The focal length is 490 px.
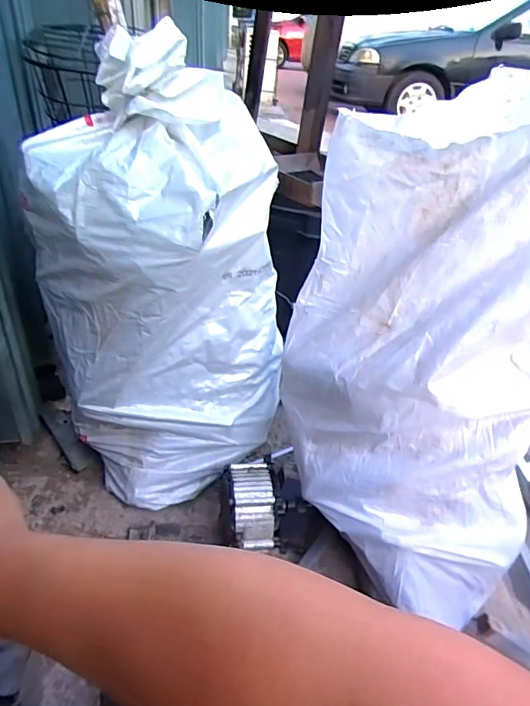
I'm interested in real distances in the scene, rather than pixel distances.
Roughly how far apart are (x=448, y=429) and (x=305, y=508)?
280mm

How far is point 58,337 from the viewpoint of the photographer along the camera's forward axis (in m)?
0.768

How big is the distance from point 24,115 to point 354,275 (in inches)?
35.69

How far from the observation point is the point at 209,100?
2.034 ft

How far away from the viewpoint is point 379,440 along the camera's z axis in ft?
2.068

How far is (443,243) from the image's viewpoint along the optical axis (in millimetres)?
522

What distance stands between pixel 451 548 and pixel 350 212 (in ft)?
1.479

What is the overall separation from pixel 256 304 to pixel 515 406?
37.7 centimetres

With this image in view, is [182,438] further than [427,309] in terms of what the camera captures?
Yes

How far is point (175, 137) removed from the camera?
602 mm

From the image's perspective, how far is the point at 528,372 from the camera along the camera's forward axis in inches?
22.74

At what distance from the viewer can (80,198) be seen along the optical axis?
0.561 meters

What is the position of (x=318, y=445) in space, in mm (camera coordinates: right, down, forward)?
(73, 127, 673)

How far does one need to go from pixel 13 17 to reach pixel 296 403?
102.8 centimetres

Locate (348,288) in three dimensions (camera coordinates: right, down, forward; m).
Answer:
(0.109, -0.085, 0.637)

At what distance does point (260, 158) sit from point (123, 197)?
20.0 cm

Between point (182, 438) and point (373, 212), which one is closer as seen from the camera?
point (373, 212)

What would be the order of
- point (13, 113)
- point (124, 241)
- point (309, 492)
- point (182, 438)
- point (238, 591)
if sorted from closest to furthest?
point (238, 591)
point (124, 241)
point (309, 492)
point (182, 438)
point (13, 113)

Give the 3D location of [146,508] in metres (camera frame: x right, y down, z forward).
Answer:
(-0.190, 0.251, 0.785)

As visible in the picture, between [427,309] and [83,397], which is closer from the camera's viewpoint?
[427,309]

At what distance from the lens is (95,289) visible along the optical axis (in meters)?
0.630

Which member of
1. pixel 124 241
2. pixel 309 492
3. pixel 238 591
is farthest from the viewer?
pixel 309 492

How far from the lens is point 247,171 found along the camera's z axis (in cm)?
60.6
